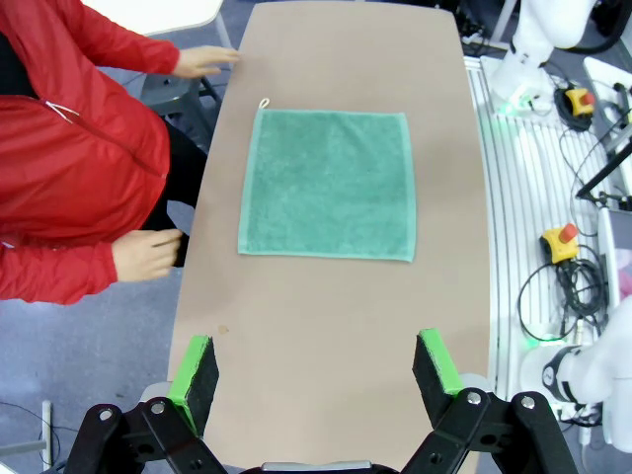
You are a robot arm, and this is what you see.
Measure the width of the green towel near column 330, row 183 from the image. Measure in m. A rough figure will do.
Answer:
0.35
Camera distance of the green towel near column 330, row 183 (m)? A rough figure will do.
Answer:
0.71
